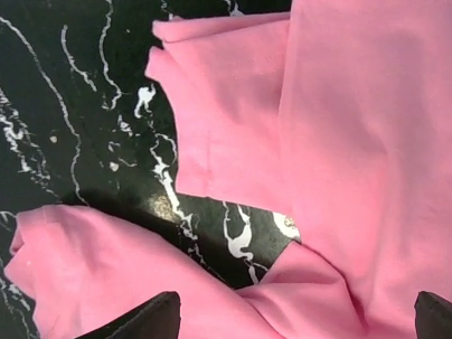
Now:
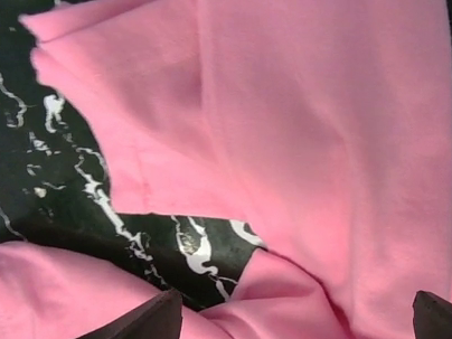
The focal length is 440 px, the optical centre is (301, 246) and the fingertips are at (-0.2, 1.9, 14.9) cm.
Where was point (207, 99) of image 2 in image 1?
[283, 105]
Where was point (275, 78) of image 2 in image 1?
[341, 97]
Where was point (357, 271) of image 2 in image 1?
[381, 261]
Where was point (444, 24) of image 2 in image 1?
out of view
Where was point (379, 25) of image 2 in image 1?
[428, 69]
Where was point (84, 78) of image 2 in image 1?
[191, 74]
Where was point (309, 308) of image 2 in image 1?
[331, 294]
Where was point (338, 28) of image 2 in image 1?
[396, 67]
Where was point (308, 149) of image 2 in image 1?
[357, 156]
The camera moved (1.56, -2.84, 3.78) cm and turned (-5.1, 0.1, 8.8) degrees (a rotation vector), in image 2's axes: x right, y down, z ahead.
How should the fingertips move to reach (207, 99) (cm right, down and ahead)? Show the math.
In image 1: (283, 105)
Lens distortion: small
With the camera's turn undone = (283, 105) rotated by (5.1, -0.1, -8.8) degrees = (256, 65)
Disparity in x = 256 - 207 = 49 px
Pixels from centre = 256 - 301 = -45 px
Depth = (focal length * move right - pixels from centre * move ahead) / disparity = (440 * 1.56 - (-45) * 3.78) / 49 = (686.4 - (-170.1)) / 49 = 856.5 / 49 = 17.5 cm
Right of the camera = (x - centre x) * depth / focal length = (207 - 301) * 17.5 / 440 = -3.7 cm
Down from the camera = (y - centre y) * depth / focal length = (99 - 246) * 17.5 / 440 = -5.8 cm
Offset = (right, down, depth) - fingertips = (-3.7, -5.8, 17.5) - (-0.2, 1.9, 14.9) = (-3.5, -7.7, 2.6) cm
Would the fingertips close on that exact spot? no
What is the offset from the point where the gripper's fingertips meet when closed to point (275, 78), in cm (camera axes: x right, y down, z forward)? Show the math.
In image 1: (341, 97)
Lens distortion: small
With the camera's turn undone = (341, 97) rotated by (5.1, -0.1, -8.8) degrees = (314, 47)
Disparity in x = 314 - 275 = 39 px
Pixels from centre = 314 - 301 = 13 px
Depth = (focal length * move right - pixels from centre * move ahead) / disparity = (440 * 1.56 - 13 * 3.78) / 39 = (686.4 - 49.14) / 39 = 637.26 / 39 = 16.3 cm
Right of the camera = (x - centre x) * depth / focal length = (275 - 301) * 16.3 / 440 = -1.0 cm
Down from the camera = (y - centre y) * depth / focal length = (78 - 246) * 16.3 / 440 = -6.2 cm
Offset = (right, down, depth) - fingertips = (-1.0, -6.2, 16.3) - (-0.2, 1.9, 14.9) = (-0.8, -8.1, 1.4) cm
Would the fingertips close on that exact spot? no
